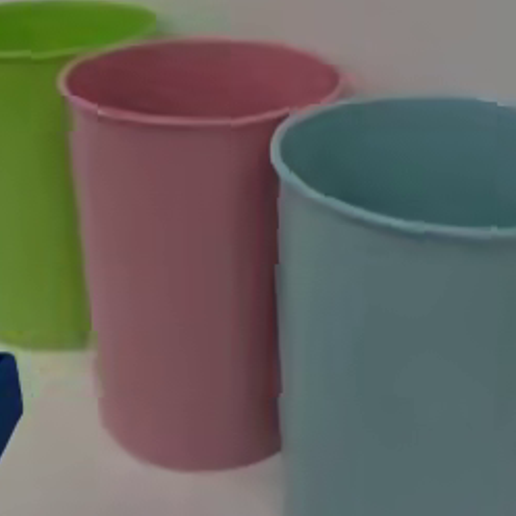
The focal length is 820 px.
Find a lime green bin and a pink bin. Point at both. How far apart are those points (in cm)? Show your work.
Lime green bin: at (3, 119), depth ≈ 51.8 cm
Pink bin: at (173, 175), depth ≈ 41.2 cm
Difference across the image ≈ 13.1 cm
Depth difference = 51.8 - 41.2 = 10.6 cm
Distance = √(difference across the image² + depth difference²) = √(13.1² + 10.6²) = 16.9 cm
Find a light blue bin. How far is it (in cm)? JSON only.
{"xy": [444, 313], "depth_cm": 31.8}
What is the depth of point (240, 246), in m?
0.429
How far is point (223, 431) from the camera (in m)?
0.477
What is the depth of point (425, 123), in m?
0.443
